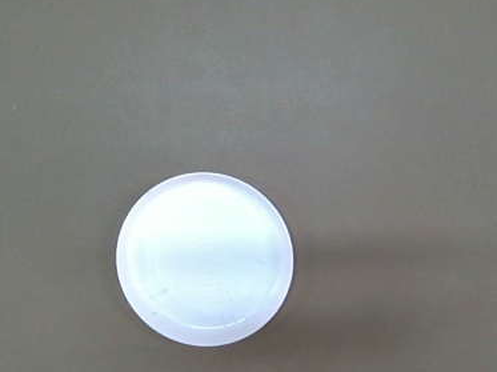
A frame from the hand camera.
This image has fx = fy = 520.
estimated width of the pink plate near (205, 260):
18.7 cm.
